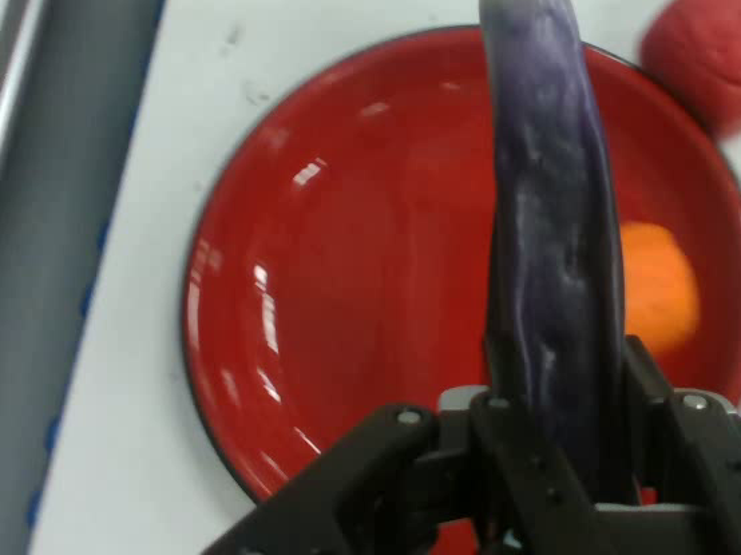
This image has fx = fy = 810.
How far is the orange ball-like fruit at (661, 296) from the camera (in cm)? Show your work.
Actual size ≈ 5.0 cm
Opposite edges: (658, 226), (665, 350)
Size in pixels = sqrt((665 - 658)^2 + (350 - 226)^2) = 124 px
Distance from the camera = focal length * actual size / size in pixels = 810 * 5.0 / 124 = 32.7 cm
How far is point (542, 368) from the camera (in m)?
0.162
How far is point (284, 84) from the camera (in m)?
0.388
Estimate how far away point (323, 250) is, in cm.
35.9
